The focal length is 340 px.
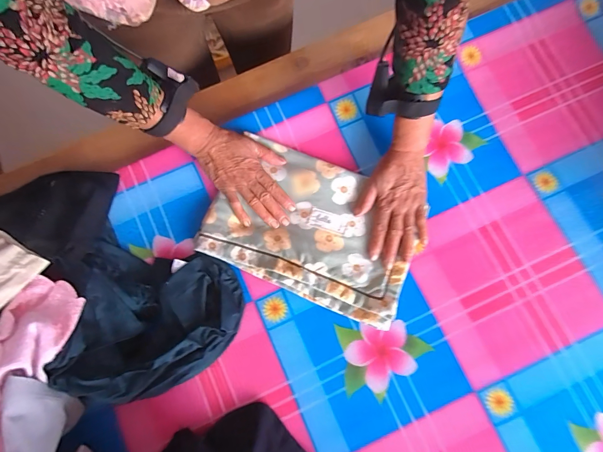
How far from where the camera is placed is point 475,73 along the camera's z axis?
22.73 inches

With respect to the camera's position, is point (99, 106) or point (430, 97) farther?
point (430, 97)

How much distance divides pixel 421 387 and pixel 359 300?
149 mm

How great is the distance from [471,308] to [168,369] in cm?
44.3

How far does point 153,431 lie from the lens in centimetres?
47.2

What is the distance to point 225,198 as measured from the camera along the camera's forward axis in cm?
53.0

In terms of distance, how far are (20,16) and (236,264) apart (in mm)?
355

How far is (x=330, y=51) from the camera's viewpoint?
589 mm

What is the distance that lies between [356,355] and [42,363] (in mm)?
412

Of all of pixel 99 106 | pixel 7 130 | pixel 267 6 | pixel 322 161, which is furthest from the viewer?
pixel 7 130

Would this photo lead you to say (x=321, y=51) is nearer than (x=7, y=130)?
Yes

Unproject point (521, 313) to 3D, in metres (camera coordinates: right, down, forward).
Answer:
(0.327, 0.130, 0.500)

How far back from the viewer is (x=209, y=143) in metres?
0.499

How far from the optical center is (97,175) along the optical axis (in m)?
0.516

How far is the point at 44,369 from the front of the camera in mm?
426

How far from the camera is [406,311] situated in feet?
1.681

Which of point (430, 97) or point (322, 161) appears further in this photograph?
point (322, 161)

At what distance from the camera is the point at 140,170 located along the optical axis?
0.539 meters

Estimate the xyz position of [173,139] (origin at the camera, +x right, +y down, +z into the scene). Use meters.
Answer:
(-0.182, -0.123, 0.479)

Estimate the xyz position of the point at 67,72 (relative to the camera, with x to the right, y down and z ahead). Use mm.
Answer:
(-233, -153, 337)

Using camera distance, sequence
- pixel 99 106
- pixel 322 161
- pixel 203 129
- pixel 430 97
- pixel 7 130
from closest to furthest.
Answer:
pixel 99 106 < pixel 430 97 < pixel 203 129 < pixel 322 161 < pixel 7 130

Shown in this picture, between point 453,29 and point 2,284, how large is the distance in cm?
62.6

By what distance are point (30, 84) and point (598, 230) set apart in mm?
2000
